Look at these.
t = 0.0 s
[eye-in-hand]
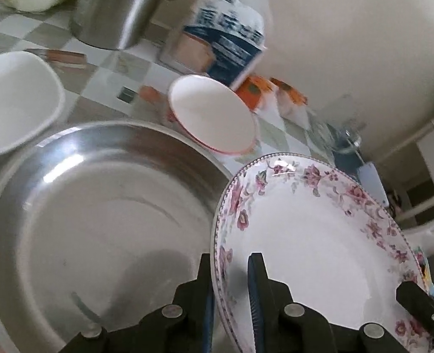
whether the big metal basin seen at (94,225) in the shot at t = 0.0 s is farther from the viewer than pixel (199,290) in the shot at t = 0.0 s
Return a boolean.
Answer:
true
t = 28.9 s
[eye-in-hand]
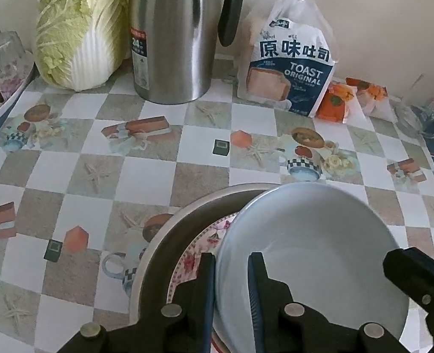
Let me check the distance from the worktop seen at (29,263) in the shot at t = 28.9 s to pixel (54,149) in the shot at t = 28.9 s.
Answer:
Best guess: 15.9 cm.
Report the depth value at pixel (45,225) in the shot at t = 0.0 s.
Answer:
About 16.4 cm.
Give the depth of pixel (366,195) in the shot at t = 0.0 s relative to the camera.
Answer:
Somewhere near 19.4 cm.
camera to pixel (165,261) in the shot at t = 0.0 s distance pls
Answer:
20.8 cm, roughly.
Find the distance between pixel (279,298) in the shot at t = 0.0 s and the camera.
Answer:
Its depth is about 8.5 cm.
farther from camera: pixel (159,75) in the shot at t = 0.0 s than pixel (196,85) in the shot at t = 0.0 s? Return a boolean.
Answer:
true
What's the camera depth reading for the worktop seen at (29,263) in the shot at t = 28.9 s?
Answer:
Roughly 22.8 cm from the viewpoint.
